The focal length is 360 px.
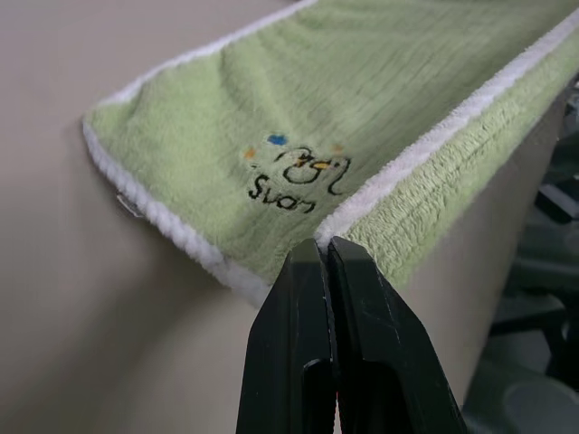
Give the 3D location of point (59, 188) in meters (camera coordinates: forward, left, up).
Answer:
(0.167, 0.109, 0.015)

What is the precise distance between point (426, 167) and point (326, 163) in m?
0.061

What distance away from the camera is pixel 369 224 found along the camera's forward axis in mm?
101

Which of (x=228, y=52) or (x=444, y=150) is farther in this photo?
(x=228, y=52)

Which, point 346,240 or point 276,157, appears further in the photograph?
point 276,157

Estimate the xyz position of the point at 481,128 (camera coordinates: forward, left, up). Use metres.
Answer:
(0.122, -0.066, 0.031)

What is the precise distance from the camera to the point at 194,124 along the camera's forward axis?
0.593ft

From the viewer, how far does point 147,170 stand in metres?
0.159

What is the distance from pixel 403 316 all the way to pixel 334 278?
0.66 inches

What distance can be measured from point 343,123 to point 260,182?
55 mm

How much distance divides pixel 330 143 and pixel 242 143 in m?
0.043

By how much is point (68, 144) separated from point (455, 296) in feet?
0.710

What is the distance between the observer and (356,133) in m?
0.176

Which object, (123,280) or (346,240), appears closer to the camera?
(346,240)

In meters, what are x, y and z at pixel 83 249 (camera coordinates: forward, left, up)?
(0.156, 0.091, -0.013)

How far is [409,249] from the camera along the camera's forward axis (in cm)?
10.7

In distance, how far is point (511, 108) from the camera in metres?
0.130

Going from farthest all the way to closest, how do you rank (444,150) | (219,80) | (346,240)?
(219,80) → (444,150) → (346,240)

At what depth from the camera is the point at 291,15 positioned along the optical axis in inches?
10.08

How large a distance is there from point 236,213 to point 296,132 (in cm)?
5.8

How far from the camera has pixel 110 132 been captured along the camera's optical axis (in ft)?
0.578

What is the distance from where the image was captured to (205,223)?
5.55 inches

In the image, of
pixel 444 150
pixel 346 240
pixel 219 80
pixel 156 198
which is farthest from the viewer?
pixel 219 80
